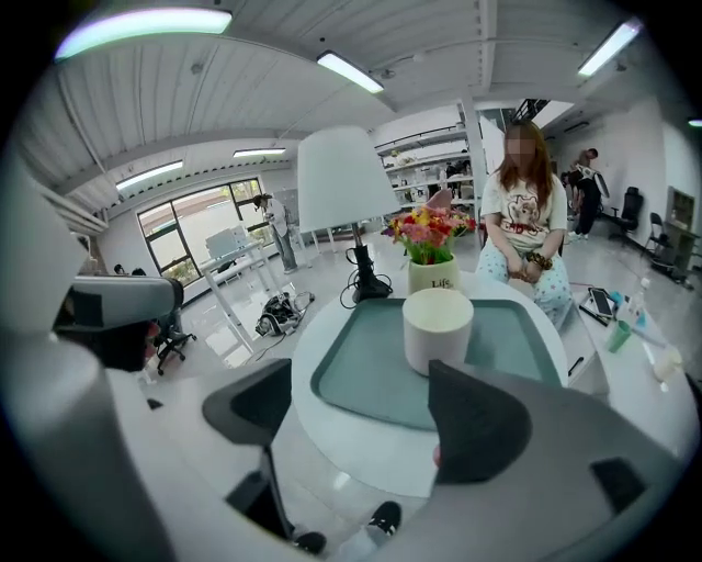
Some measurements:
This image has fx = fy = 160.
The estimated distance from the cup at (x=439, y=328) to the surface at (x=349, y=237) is 4142 mm.
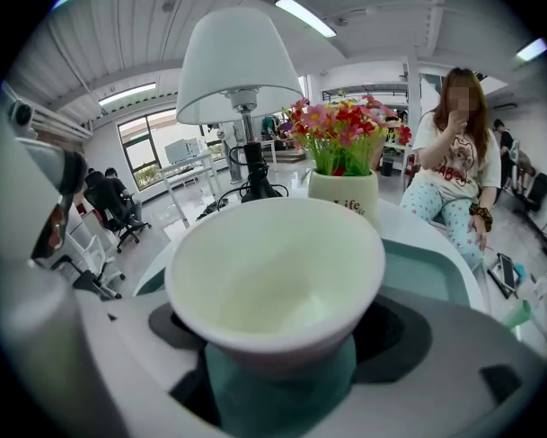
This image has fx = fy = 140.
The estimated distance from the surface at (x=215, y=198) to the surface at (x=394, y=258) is 2624 mm.
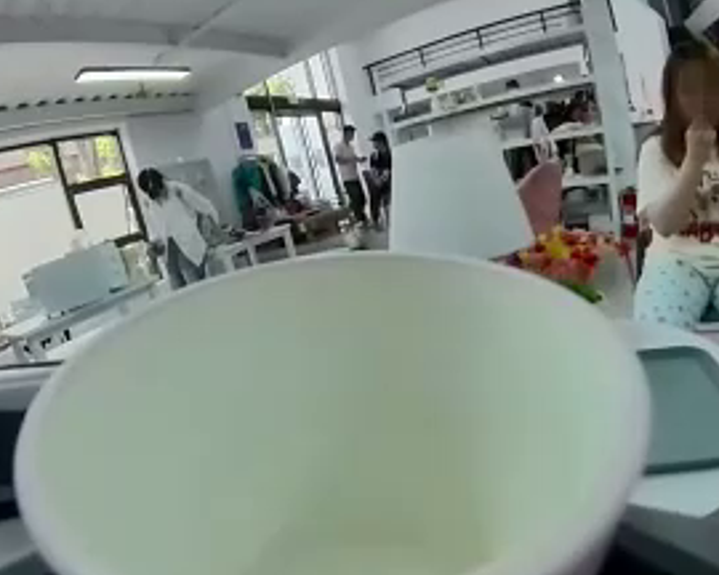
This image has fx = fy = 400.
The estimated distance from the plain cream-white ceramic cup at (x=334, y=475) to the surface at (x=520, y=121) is 3804 mm.
